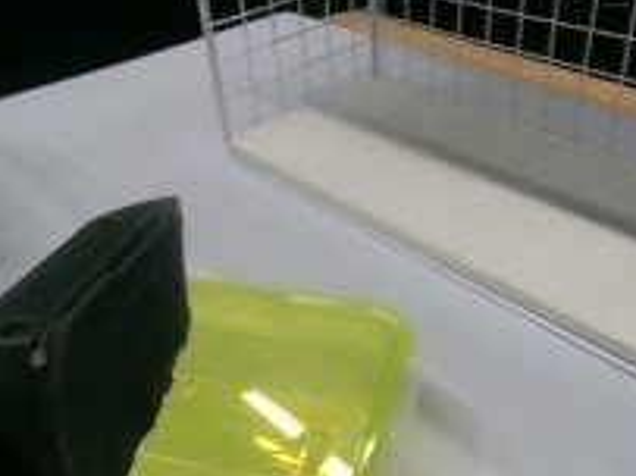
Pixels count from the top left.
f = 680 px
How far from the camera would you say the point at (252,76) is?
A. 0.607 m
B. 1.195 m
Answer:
A. 0.607 m
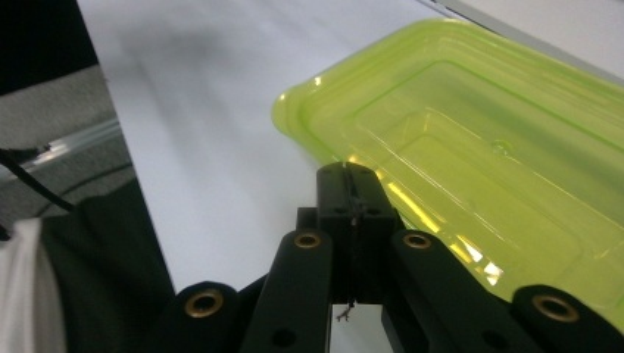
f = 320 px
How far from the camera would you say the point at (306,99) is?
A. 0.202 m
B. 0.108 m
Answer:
A. 0.202 m
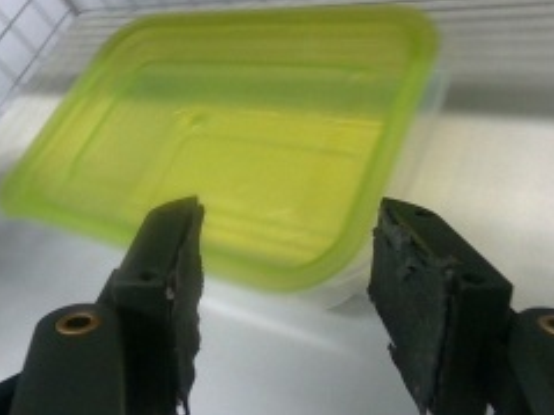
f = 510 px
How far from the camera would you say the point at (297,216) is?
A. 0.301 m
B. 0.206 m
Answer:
B. 0.206 m
